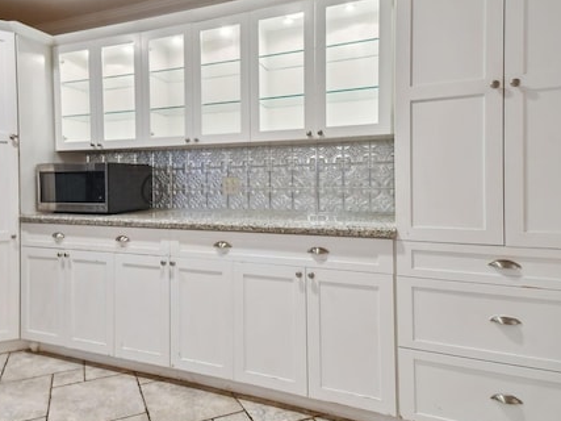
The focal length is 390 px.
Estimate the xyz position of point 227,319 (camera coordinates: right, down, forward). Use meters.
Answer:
(-0.28, 0.56, 2.03)

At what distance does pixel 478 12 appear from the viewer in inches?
61.9

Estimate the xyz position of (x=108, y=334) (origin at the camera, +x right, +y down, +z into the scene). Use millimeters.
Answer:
(-1041, 741, 2300)

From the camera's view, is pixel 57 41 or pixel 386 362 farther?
pixel 57 41

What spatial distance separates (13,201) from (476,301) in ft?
9.06

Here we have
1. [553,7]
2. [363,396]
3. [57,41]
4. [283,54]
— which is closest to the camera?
[553,7]

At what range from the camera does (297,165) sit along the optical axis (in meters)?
2.51

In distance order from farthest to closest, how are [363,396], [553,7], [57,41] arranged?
[57,41] → [363,396] → [553,7]

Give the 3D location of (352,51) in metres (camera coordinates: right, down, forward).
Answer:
(0.39, -0.86, 2.06)

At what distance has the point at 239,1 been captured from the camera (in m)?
2.17

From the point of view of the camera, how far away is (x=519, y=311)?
1622mm

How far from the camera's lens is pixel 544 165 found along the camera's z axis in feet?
5.10

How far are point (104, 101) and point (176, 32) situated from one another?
2.41 feet

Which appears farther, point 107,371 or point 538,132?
point 107,371

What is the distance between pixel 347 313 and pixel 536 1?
1.48 metres

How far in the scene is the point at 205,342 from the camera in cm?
209

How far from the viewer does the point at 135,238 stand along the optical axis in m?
2.20

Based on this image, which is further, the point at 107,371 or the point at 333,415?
the point at 107,371

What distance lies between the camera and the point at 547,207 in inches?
61.5

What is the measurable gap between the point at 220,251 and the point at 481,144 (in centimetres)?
130

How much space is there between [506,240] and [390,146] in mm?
890

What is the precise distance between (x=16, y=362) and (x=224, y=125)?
2.01 metres

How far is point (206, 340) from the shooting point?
209 centimetres
